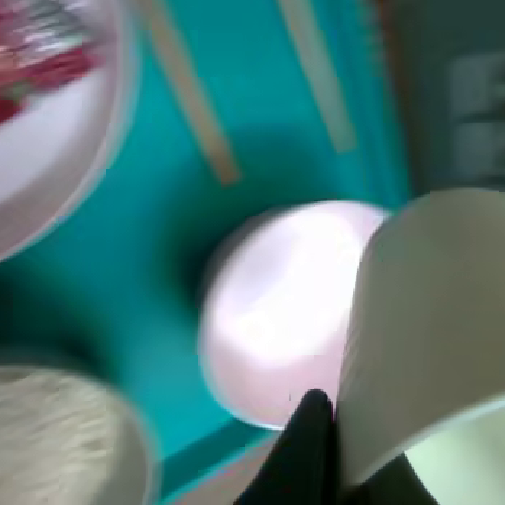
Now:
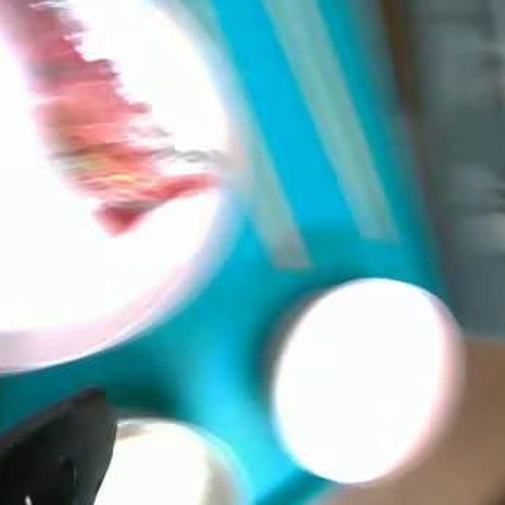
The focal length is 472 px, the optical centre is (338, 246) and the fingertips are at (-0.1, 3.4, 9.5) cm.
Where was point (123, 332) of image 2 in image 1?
[8, 252]
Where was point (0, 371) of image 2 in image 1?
out of view
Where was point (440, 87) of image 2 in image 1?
out of view
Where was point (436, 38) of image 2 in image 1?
out of view
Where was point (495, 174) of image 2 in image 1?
[503, 72]
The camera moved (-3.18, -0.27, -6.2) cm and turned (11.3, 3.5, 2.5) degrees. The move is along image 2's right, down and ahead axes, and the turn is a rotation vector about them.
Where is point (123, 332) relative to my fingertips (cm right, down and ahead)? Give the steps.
Match in image 1: (8, 252)
Lens distortion: small
With the camera's turn undone = (8, 252) rotated by (-11.3, -3.5, -2.5) degrees = (-44, 365)
Parallax in x = -44 - 123 = -167 px
Pixels from centre = -44 - 338 = -382 px
Depth = (focal length * move right - pixels from centre * move ahead) / parallax = (472 * (-3.18) - (-382) * (-6.2)) / (-167) = (-1500.96 - 2368.4) / (-167) = -3869.36 / (-167) = 23.2 cm
Right of the camera: about -10.7 cm
Down from the camera: about 4.3 cm
Offset = (right, down, depth) - fingertips = (-10.7, 4.3, 23.2) - (-0.1, 3.4, 9.5) = (-10.6, 0.9, 13.7) cm
Would closing now pinch that exact spot? no
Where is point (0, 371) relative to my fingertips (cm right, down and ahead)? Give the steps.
Match in image 1: out of view, so can't triangulate
Depth: about 20.3 cm
Right of the camera: about -14.8 cm
Down from the camera: about 5.5 cm
Offset = (right, down, depth) - fingertips = (-14.8, 5.5, 20.3) - (-0.1, 3.4, 9.5) = (-14.7, 2.1, 10.8) cm
Would closing now pinch that exact spot? no
